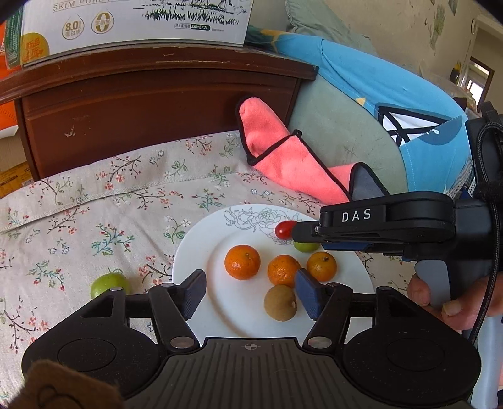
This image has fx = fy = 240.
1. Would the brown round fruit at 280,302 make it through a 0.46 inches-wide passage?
no
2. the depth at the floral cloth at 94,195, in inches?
9.9 inches
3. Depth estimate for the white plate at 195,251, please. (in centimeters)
22.2 centimeters
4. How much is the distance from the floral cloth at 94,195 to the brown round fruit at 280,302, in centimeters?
25.6 centimeters
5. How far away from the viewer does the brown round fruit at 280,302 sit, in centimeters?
18.6 centimeters
